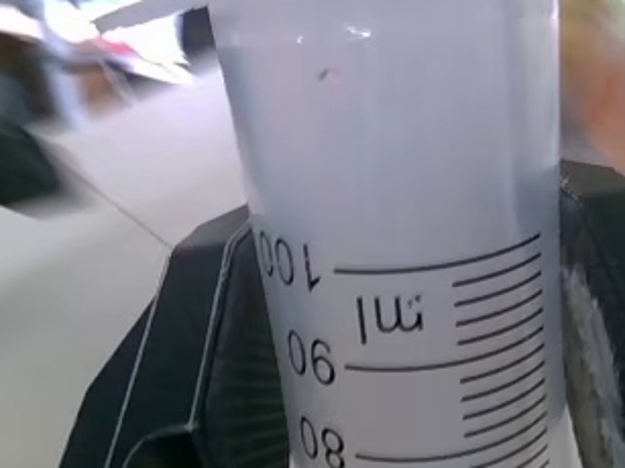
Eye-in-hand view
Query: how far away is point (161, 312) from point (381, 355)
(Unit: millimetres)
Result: Around 22 millimetres, point to point.
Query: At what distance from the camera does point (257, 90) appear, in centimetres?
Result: It's about 7.7 centimetres away.
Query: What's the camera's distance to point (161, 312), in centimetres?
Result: The camera is 7.7 centimetres from point (161, 312).
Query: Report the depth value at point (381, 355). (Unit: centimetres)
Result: Around 7.9 centimetres.
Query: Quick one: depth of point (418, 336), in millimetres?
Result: 78 millimetres, roughly.
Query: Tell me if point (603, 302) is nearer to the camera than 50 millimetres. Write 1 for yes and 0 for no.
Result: 0
